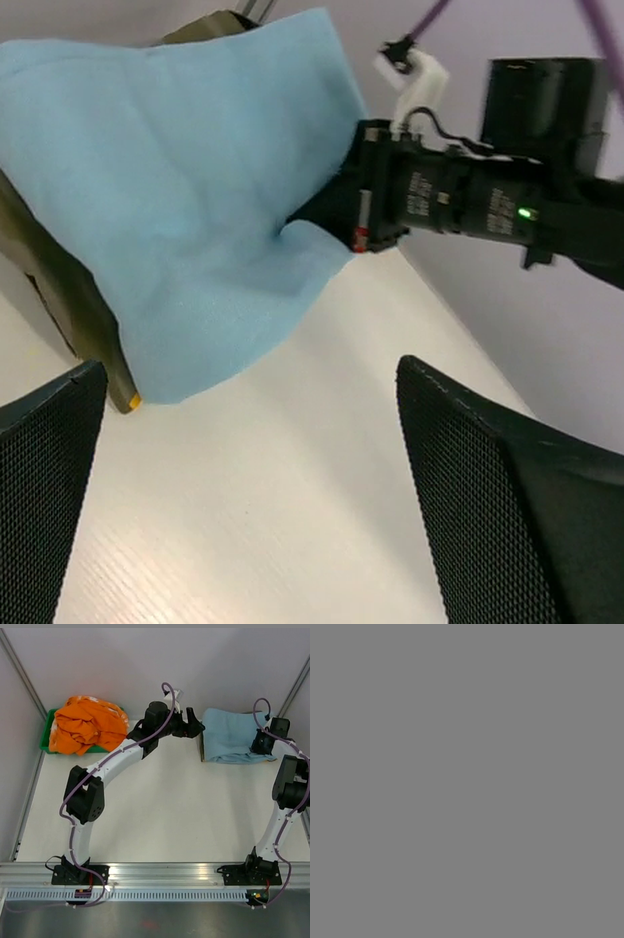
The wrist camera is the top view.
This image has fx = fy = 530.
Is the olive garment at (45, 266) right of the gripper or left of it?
Left.
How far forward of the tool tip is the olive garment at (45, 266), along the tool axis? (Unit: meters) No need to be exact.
About 0.15 m.
